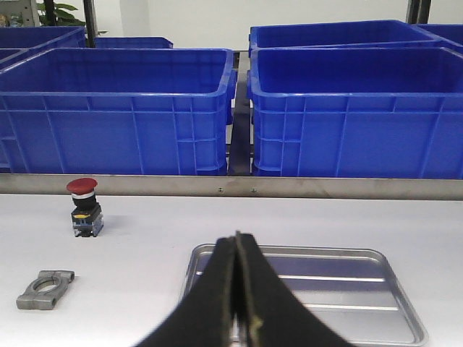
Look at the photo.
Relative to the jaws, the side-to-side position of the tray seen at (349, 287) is 0.128 m right.
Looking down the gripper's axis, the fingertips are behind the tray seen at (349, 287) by 0.227 m.
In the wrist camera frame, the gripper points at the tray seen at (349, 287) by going down.
